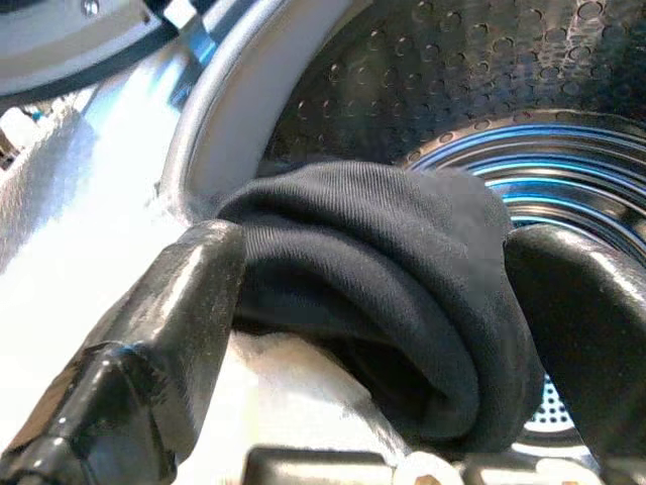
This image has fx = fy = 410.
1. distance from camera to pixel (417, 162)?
615 millimeters
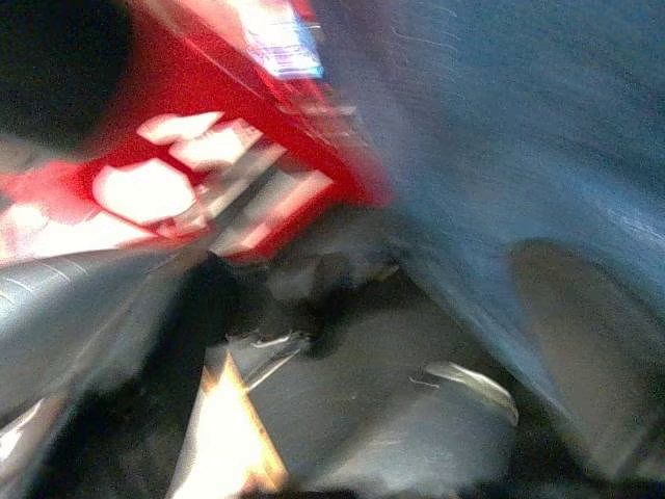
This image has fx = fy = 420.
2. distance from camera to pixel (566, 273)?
87 millimeters
